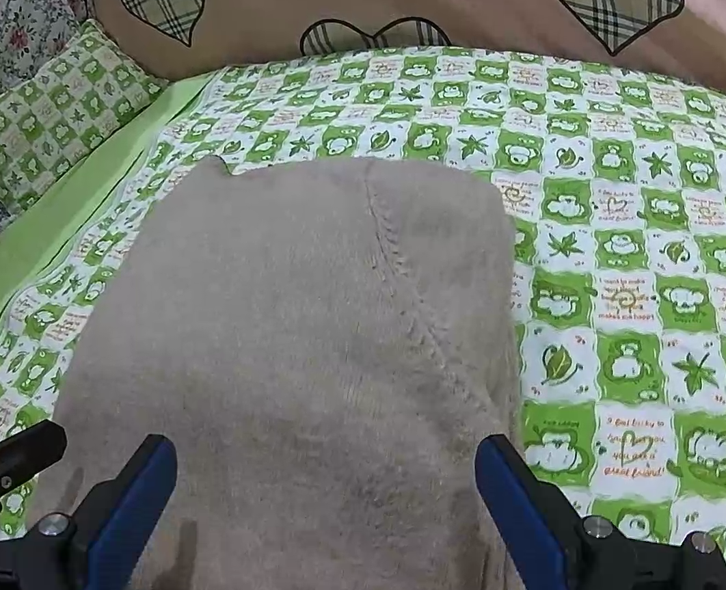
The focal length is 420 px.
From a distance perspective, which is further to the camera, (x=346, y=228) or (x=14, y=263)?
(x=14, y=263)

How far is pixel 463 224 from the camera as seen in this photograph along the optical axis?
0.720 feet

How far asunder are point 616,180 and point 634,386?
184 mm

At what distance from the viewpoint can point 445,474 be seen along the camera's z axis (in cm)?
14.0

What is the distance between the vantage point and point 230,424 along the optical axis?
0.507 feet

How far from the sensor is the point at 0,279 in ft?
1.232

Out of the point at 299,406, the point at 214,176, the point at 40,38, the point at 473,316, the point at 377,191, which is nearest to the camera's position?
the point at 299,406

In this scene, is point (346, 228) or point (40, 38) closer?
point (346, 228)

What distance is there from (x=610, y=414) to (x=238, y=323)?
181mm

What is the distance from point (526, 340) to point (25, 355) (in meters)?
0.388

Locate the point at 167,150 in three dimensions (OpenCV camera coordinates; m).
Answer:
(-0.234, -0.181, 0.457)

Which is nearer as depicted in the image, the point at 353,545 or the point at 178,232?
the point at 353,545

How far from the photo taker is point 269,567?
0.412ft

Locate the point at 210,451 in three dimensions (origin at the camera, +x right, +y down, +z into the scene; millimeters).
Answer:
(-59, 61, 150)

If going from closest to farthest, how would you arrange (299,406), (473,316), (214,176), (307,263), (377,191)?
(299,406) → (473,316) → (307,263) → (377,191) → (214,176)

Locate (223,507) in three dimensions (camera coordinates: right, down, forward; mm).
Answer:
(-52, 80, 140)

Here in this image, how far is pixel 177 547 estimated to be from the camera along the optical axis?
0.426 feet

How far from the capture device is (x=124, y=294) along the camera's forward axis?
204 mm

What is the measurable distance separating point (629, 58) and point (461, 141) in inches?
10.99

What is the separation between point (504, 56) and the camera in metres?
0.408

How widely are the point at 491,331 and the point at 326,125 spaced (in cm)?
29.6

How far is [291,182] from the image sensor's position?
269 mm

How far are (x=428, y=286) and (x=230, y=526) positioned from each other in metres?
0.134
